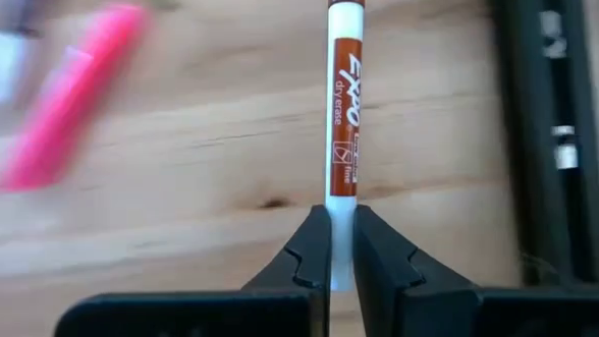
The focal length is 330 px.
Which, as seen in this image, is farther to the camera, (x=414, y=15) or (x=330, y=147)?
(x=414, y=15)

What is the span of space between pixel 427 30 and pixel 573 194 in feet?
0.262

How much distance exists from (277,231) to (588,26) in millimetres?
137

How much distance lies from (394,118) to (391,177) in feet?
0.076

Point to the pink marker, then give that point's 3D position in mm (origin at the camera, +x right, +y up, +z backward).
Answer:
(66,112), at (-92, 22, -132)

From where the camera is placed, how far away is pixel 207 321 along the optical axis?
0.118 ft

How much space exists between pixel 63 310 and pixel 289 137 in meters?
0.121

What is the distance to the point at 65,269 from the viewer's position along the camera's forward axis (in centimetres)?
14.1

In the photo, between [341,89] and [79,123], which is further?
[79,123]

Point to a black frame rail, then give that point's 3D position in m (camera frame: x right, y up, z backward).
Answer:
(550, 132), at (0.088, 0.012, -0.111)

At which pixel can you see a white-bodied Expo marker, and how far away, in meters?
(343,81), 0.094 meters

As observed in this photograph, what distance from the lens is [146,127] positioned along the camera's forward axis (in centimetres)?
13.4

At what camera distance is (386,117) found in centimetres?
12.7

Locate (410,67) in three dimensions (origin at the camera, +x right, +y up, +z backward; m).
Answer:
(0.043, 0.039, -0.125)

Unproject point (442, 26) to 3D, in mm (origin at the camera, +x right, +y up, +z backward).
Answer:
(55, 54, -123)

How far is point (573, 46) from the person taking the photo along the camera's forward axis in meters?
0.110

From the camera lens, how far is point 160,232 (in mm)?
137

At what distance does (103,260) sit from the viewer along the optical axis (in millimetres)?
140

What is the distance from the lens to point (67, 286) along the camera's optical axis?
5.59 inches
